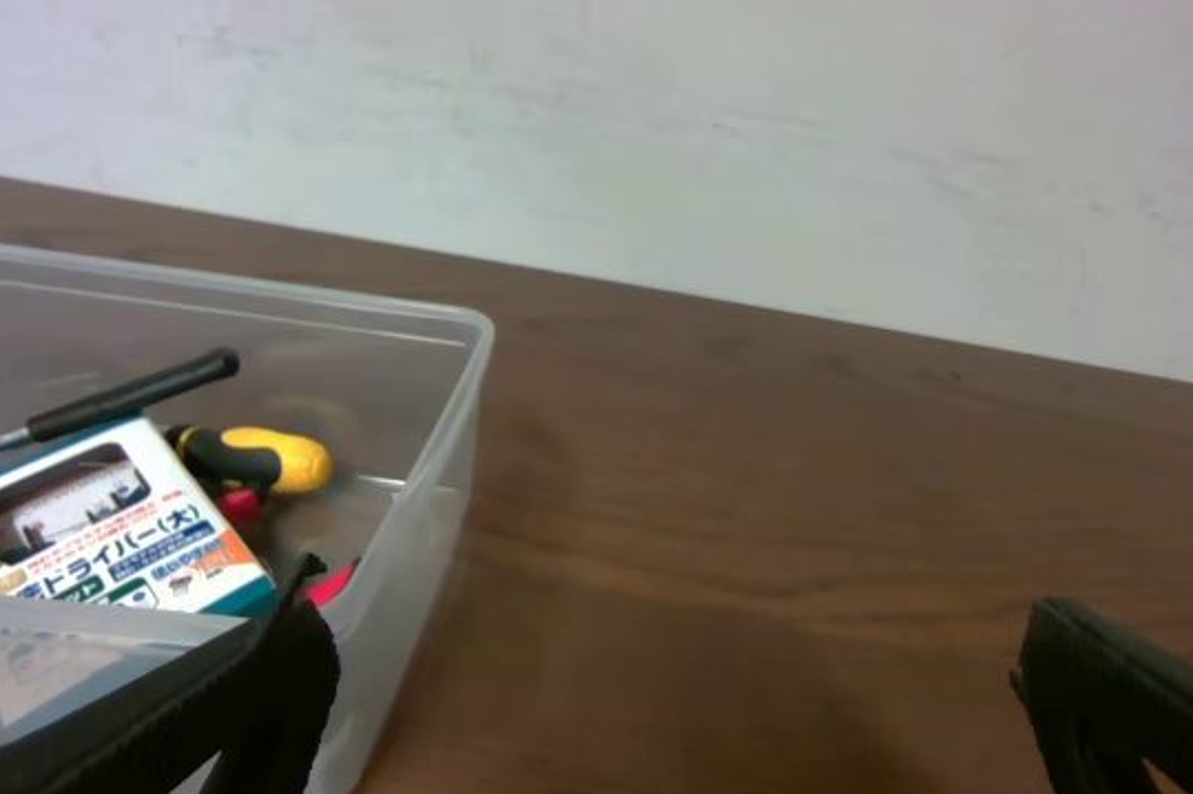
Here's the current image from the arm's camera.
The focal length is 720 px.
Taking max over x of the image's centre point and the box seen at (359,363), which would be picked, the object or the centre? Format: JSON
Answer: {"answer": "the centre"}
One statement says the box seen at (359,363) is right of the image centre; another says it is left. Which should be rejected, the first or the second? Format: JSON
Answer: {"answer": "the first"}
